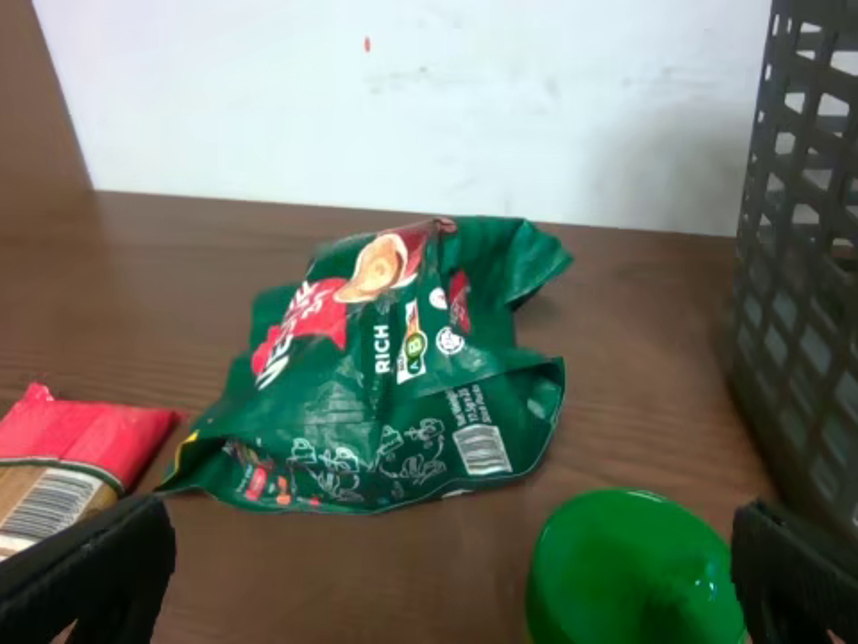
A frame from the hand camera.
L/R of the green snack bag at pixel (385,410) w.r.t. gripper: left
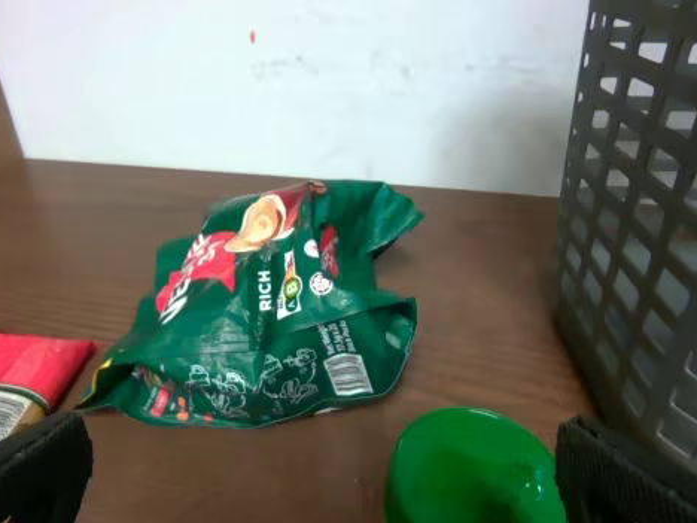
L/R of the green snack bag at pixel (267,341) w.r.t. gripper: left
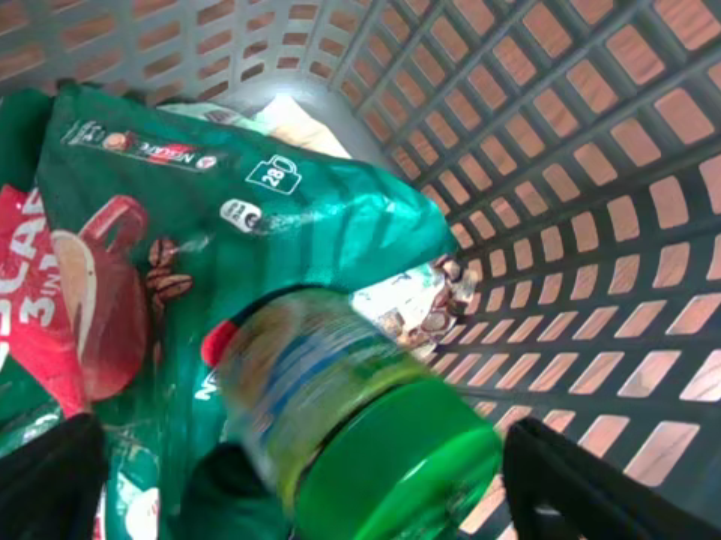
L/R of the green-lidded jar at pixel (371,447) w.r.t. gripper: right
